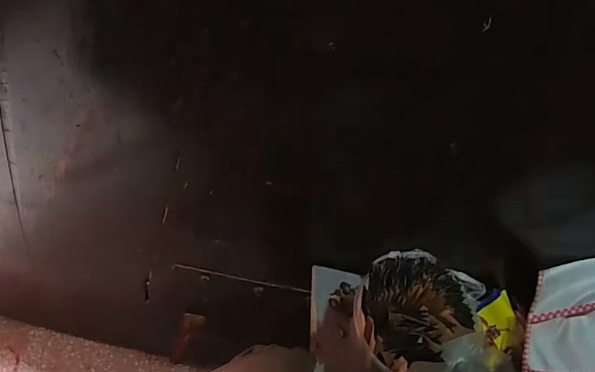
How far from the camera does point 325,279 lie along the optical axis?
638 mm

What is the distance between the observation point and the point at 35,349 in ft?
2.87

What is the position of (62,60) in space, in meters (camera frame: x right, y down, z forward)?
(-0.221, -0.129, 0.381)

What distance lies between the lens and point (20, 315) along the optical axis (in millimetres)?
871

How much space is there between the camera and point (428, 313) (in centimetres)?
51.5

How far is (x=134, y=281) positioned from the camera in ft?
2.48

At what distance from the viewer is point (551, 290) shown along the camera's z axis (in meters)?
0.62

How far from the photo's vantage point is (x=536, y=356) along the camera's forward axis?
58.2 centimetres

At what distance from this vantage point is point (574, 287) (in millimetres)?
611

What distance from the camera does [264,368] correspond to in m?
0.47

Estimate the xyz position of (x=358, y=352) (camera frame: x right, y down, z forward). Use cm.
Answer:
(8.7, 22.4, 58.1)

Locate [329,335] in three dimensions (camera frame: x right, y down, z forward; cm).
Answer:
(4.6, 19.9, 58.2)
